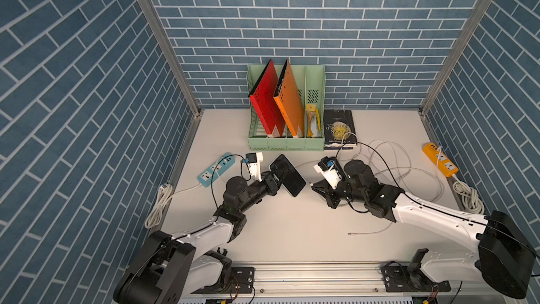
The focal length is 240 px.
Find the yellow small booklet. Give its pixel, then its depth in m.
(313, 118), 1.148 m
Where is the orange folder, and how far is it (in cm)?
(286, 96), 89.2 cm
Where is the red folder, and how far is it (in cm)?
(261, 95), 88.5 cm
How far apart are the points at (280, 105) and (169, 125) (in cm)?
51.7
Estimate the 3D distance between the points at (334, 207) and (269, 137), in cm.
43.6
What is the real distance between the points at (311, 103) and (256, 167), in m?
0.546
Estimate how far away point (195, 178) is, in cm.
97.4
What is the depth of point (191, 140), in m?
1.126
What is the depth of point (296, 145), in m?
1.028
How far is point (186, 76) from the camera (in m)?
1.113
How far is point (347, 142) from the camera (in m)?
1.070
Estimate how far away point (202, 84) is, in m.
1.152
